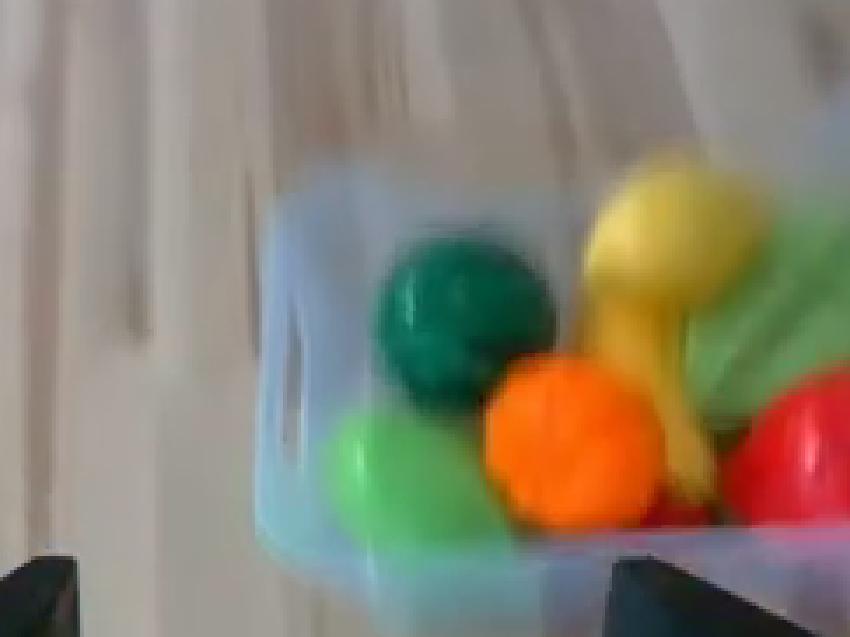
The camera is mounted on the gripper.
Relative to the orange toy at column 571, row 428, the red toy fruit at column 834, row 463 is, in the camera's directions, 6.5 cm right, 0.9 cm down and 2.1 cm back.
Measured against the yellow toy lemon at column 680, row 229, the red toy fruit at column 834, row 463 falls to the right in the image.
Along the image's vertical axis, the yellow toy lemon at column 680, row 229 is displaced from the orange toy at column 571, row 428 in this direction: up.
